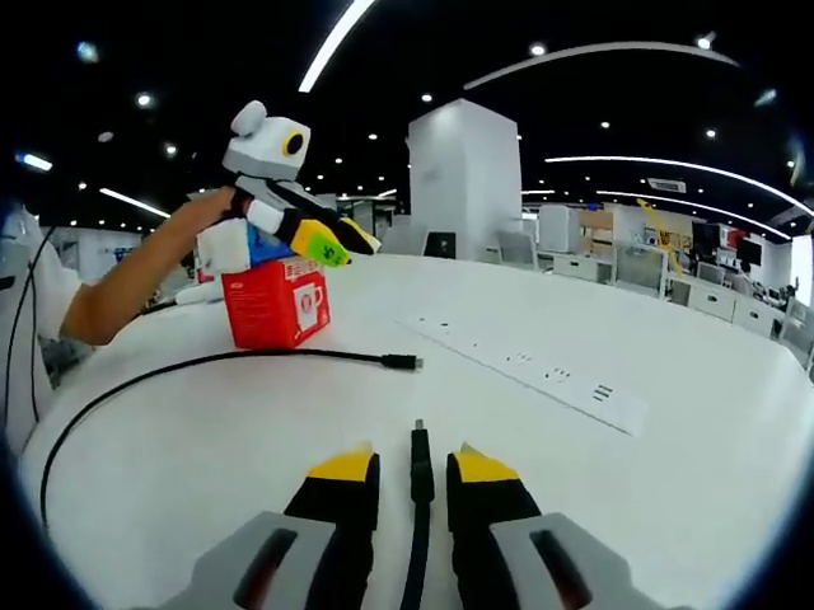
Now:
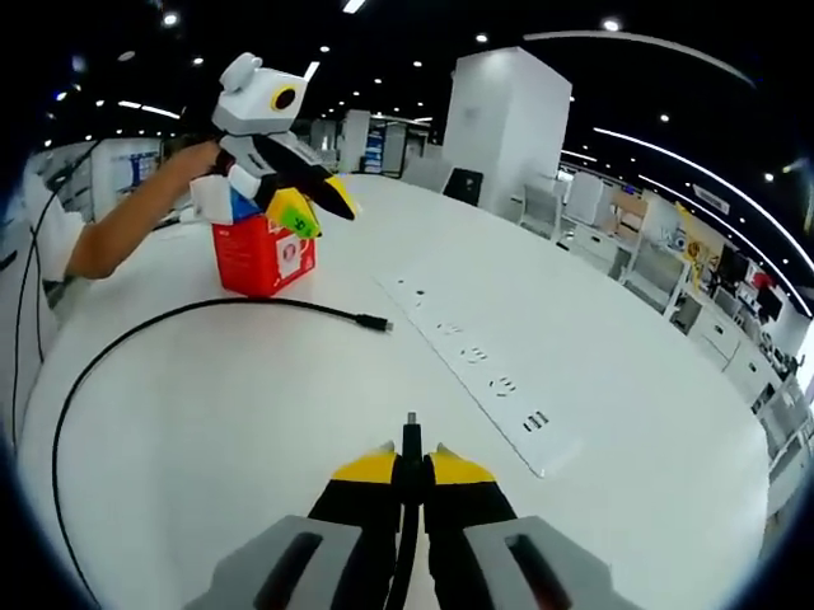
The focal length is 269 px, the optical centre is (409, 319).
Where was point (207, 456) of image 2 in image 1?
[250, 509]
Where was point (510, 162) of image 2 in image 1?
[477, 214]
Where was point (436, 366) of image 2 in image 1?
[489, 374]
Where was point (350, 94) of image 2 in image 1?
[315, 179]
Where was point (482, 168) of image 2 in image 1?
[453, 227]
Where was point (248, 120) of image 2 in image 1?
[263, 161]
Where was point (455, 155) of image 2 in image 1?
[425, 221]
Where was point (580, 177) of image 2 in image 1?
[545, 210]
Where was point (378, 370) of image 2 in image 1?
[434, 388]
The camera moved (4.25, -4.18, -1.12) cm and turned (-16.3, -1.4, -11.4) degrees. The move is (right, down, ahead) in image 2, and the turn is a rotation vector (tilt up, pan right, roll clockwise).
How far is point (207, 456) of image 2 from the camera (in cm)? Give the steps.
Match in image 1: (250, 509)
Lens distortion: too large to triangulate
Depth ~ 11.8 cm
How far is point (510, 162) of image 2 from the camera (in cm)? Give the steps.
Match in image 1: (477, 214)
Lens distortion: too large to triangulate
Depth ~ 202.4 cm
